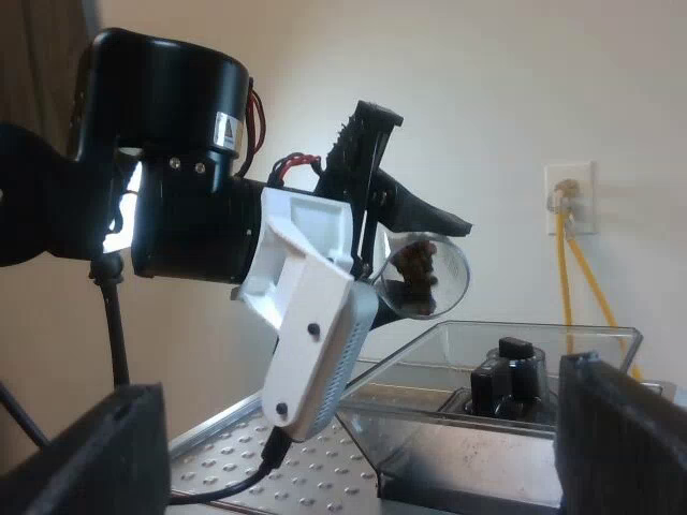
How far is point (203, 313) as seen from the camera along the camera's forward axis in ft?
5.04

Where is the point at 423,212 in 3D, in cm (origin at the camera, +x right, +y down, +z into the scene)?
(4.1, -3.3, 37.8)

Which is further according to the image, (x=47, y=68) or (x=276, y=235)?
(x=47, y=68)

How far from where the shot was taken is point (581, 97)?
43.15 inches

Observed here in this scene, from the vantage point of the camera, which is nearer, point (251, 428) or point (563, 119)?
point (251, 428)

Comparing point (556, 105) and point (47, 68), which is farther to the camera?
point (47, 68)

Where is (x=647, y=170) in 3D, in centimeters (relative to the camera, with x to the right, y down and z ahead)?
(47.4, -16.0, 106.5)

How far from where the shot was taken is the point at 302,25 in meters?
1.32

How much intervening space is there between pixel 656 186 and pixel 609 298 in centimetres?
19.7

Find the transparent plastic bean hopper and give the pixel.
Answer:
(536, 343)

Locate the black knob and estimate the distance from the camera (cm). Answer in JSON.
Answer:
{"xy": [515, 374], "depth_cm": 37.3}

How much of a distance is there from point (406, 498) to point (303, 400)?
0.270 feet

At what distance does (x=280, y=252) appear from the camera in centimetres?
33.0

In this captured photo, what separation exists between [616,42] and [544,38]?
0.11 metres

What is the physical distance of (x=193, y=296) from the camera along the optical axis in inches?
60.73

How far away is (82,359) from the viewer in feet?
6.04

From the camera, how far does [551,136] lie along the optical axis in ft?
3.68

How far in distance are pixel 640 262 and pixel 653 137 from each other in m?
0.20

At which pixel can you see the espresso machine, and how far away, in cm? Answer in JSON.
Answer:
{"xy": [236, 451], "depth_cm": 41.9}

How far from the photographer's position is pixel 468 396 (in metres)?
0.38
